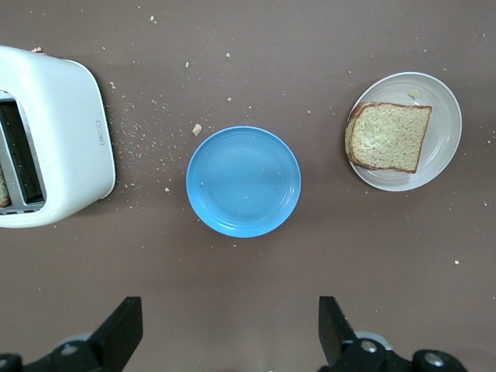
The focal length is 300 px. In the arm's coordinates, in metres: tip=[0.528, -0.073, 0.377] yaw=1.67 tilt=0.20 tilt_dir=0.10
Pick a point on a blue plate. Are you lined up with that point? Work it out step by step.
Blue plate: at (243, 177)
Spot straight below the gripper: (244, 164)
Gap right in the picture ≈ -0.001 m
Gap up in the picture ≈ -0.025 m
Picture right, in the arm's axes = (cos(yaw), sin(yaw)) = (cos(1.67), sin(1.67)) = (-0.099, 0.995)
Picture up, in the arm's axes = (-sin(yaw), cos(yaw)) = (-0.995, -0.099)
Move = gap right · picture right + gap up · picture up = -0.001 · (-0.099, 0.995) + (-0.025) · (-0.995, -0.099) = (0.025, 0.001) m
New position = tip + move = (0.528, -0.073) + (0.025, 0.001) = (0.553, -0.072) m
Distance to move = √(0.025² + 0.001²) = 0.025 m
Lined up (within 0.02 m)? 0.025 ≥ 0.02, so no
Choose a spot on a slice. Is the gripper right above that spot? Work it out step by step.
Slice: at (384, 135)
Spot straight below the gripper: (244, 164)
Gap right in the picture ≈ 0.232 m
Gap up in the picture ≈ 0.048 m
Picture right, in the arm's axes = (cos(yaw), sin(yaw)) = (cos(1.67), sin(1.67)) = (-0.099, 0.995)
Picture up, in the arm's axes = (-sin(yaw), cos(yaw)) = (-0.995, -0.099)
Move = gap right · picture right + gap up · picture up = 0.232 · (-0.099, 0.995) + 0.048 · (-0.995, -0.099) = (-0.071, 0.226) m
New position = tip + move = (0.528, -0.073) + (-0.071, 0.226) = (0.457, 0.153) m
Distance to move = √((-0.071)² + 0.226²) = 0.237 m
Lined up (within 0.02 m)? 0.237 ≥ 0.02, so no
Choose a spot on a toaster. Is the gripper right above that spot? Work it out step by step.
Toaster: at (57, 164)
Spot straight below the gripper: (244, 164)
Gap right in the picture ≈ -0.229 m
Gap up in the picture ≈ 0.036 m
Picture right, in the arm's axes = (cos(yaw), sin(yaw)) = (cos(1.67), sin(1.67)) = (-0.099, 0.995)
Picture up, in the arm's axes = (-sin(yaw), cos(yaw)) = (-0.995, -0.099)
Move = gap right · picture right + gap up · picture up = -0.229 · (-0.099, 0.995) + 0.036 · (-0.995, -0.099) = (-0.013, -0.231) m
New position = tip + move = (0.528, -0.073) + (-0.013, -0.231) = (0.515, -0.304) m
Distance to move = √((-0.013)² + (-0.231)²) = 0.231 m
Lined up (within 0.02 m)? 0.231 ≥ 0.02, so no
